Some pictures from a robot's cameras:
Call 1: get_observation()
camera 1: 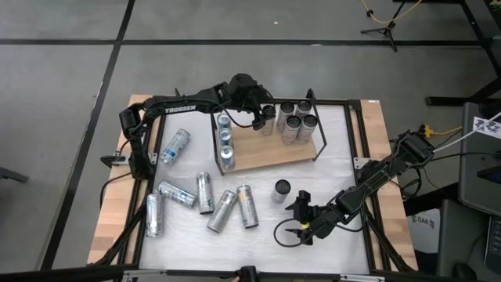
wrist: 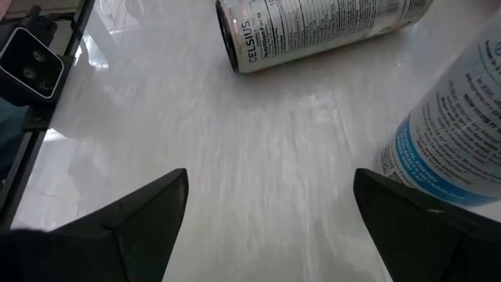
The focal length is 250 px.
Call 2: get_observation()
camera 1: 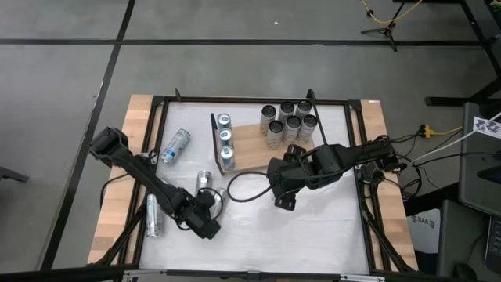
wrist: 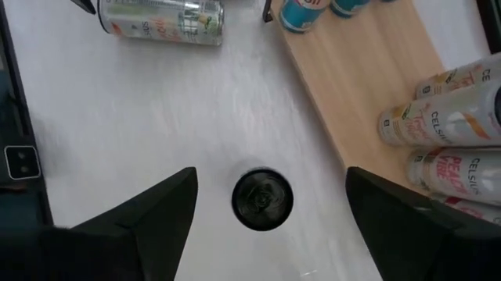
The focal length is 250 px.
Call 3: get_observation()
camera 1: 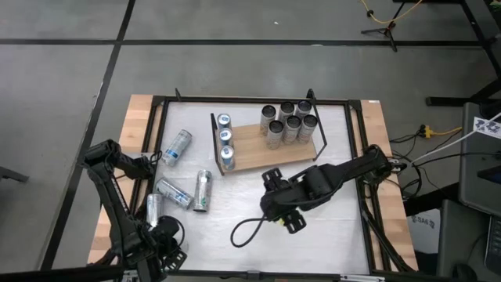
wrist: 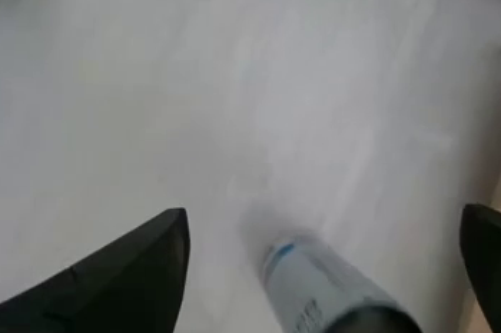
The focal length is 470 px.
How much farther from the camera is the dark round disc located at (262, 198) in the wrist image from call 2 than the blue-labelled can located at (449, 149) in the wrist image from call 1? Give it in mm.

118 mm

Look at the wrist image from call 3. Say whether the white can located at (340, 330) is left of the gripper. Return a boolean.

False

